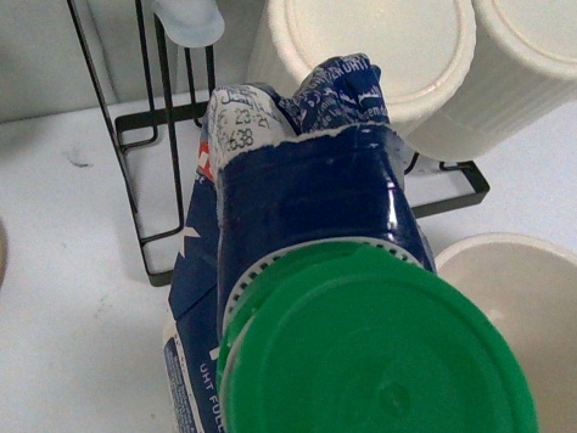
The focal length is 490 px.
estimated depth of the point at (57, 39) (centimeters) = 27.7
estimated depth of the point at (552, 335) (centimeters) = 22.5
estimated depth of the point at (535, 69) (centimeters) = 18.1
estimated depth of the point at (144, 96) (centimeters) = 35.0
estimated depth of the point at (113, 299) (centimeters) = 26.6
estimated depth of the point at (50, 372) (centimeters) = 24.1
